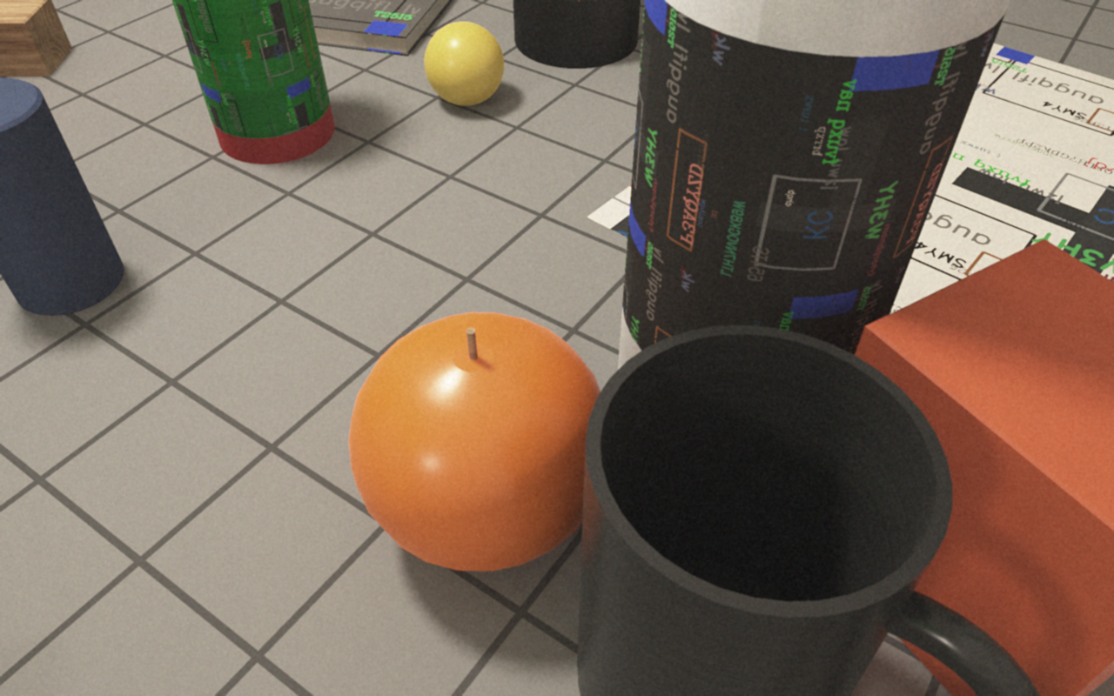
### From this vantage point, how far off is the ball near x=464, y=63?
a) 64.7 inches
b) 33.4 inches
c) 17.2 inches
c

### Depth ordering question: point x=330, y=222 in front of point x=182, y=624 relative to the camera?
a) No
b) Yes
a

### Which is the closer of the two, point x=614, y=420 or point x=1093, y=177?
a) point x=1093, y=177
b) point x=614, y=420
b

